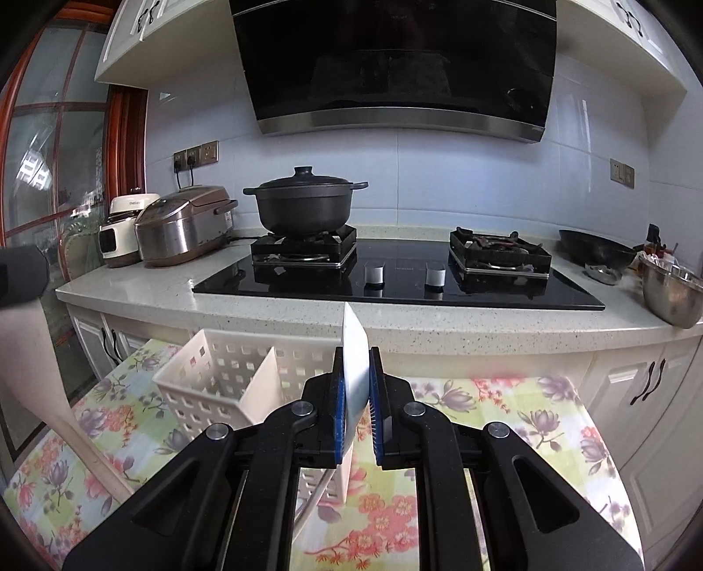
Query: Compute the depth of the spot at (x=446, y=71) in camera coordinates. A rough figure will do. Reply in plain English.
Result: Close to 20 inches.
Query: how far the spot at (x=266, y=297) from the spot at (x=446, y=71)
A rough figure will do. Reply in plain English.
Result: It comes to 28 inches.
Query: which one closer to camera, the spot at (x=277, y=96) or the spot at (x=291, y=142)? Reply in plain English.
Result: The spot at (x=277, y=96) is in front.
Query: i need the depth for the spot at (x=530, y=418)
A rough figure will do. Reply in plain English.
Result: Close to 11 inches.
